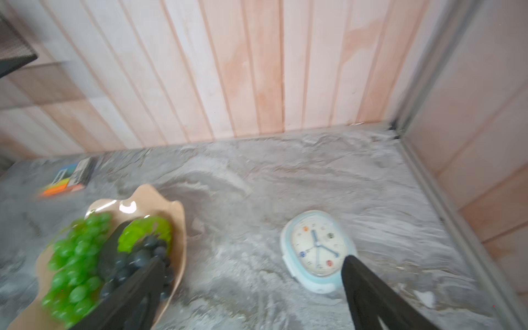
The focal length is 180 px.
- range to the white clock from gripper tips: 21.6 cm.
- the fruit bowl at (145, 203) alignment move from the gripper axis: 21.6 cm left, 14.3 cm down.
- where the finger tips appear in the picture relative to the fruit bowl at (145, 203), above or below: Below.
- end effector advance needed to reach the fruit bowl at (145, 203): 23.0 cm.
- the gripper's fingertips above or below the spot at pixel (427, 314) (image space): Above.
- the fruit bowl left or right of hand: Left.
